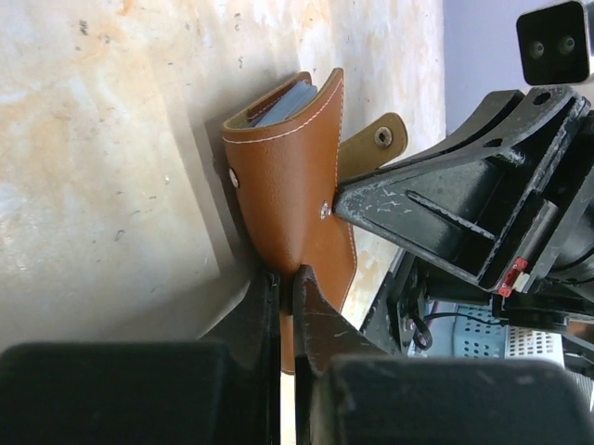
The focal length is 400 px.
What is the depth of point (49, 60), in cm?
8.3
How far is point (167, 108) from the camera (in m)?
0.113
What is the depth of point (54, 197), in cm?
8.6
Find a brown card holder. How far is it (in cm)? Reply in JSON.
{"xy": [290, 158], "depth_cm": 12.3}
